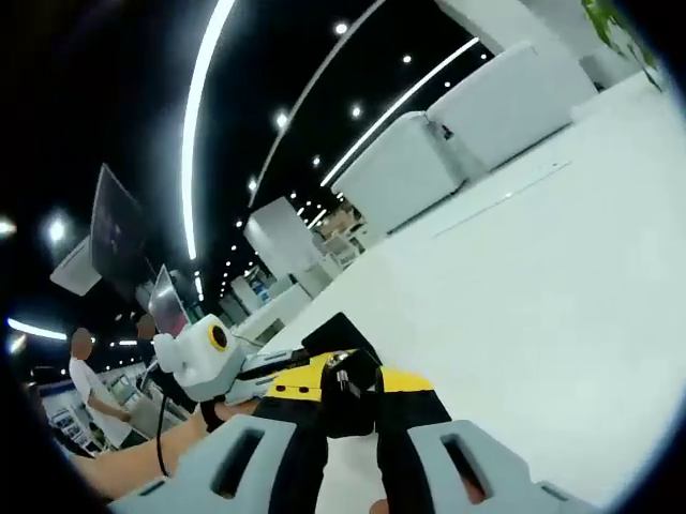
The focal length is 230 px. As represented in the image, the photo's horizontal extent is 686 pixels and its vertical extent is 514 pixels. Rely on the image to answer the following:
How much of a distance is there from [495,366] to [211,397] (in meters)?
0.224

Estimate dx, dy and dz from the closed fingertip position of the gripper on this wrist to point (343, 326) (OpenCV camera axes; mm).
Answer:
(-21, 7, 76)

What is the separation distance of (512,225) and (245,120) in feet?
10.523

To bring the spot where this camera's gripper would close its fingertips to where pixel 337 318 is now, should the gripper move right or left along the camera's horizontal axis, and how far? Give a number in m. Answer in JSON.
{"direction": "left", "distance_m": 0.027}

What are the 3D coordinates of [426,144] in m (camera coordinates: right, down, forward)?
(0.212, -0.337, 0.585)

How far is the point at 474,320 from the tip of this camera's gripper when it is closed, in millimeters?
82

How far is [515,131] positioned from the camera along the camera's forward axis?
41.8 cm

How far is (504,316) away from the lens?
0.420 ft

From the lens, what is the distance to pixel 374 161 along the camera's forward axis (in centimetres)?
69.3

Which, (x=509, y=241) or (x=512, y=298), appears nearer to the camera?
(x=512, y=298)

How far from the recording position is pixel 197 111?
4.368ft

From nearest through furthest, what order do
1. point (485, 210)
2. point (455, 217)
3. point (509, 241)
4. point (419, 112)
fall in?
point (509, 241) < point (485, 210) < point (455, 217) < point (419, 112)

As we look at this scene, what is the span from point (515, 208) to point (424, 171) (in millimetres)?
441

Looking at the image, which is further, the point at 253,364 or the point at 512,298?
the point at 253,364

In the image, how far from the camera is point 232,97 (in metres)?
1.843

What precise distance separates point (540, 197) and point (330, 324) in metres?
0.295

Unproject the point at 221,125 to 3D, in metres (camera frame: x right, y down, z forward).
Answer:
(-1.653, -1.651, 2.111)

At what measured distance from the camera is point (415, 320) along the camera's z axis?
21.2 centimetres

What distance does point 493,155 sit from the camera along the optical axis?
50.1 centimetres

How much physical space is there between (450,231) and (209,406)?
42.4cm

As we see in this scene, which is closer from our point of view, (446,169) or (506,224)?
(506,224)

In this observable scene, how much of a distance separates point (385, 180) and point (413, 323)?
612 mm

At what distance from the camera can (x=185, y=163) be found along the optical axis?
1.770m

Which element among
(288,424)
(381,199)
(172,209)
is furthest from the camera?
(172,209)

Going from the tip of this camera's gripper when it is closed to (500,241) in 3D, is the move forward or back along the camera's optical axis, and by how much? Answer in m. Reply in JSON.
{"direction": "forward", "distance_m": 0.087}

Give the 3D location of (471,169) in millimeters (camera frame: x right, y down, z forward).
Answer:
(421, -319, 696)

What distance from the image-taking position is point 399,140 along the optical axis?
60.7 centimetres
